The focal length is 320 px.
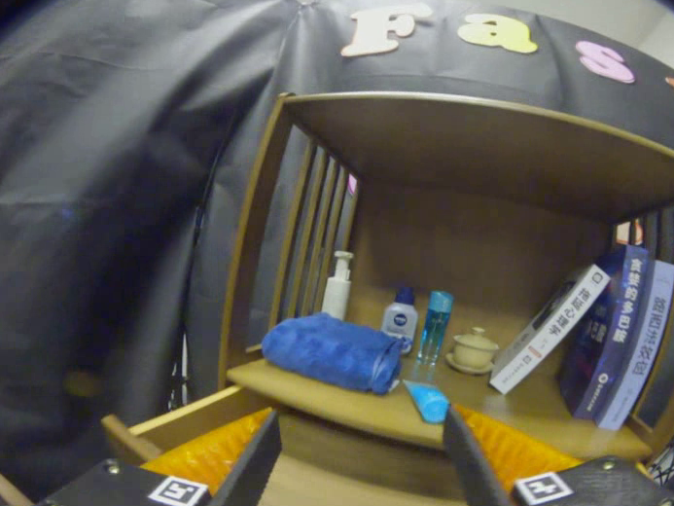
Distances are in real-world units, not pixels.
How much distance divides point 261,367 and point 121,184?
512 millimetres

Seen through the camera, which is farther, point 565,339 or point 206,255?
point 206,255

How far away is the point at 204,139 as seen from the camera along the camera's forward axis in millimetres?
715

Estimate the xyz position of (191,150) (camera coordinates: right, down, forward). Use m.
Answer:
(-0.358, -0.296, 0.689)

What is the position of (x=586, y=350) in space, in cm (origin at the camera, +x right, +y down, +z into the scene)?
(35.4, 14.8, 33.0)

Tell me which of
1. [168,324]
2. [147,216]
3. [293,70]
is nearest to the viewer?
[147,216]

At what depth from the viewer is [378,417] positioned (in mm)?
276

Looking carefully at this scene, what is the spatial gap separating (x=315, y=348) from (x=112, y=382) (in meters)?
0.59

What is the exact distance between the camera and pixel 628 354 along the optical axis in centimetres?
23.9

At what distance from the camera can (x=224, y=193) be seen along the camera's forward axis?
2.449ft

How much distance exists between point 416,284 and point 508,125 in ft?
1.27

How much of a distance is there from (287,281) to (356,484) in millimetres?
313

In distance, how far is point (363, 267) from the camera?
0.64m

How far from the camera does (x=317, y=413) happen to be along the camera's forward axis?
281 millimetres

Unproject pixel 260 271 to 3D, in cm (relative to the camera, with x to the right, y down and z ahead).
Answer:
(-18.6, 4.9, 75.4)

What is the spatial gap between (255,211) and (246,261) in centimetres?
6.3

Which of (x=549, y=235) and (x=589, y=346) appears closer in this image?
(x=589, y=346)

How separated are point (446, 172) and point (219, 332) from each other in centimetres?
62.9

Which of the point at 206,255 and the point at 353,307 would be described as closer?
the point at 353,307

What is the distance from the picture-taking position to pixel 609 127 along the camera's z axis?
8.48 inches

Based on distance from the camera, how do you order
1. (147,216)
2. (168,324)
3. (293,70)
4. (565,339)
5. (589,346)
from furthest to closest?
(293,70) → (168,324) → (147,216) → (565,339) → (589,346)

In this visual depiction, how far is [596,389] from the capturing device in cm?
26.1

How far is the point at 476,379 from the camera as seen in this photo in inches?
16.56
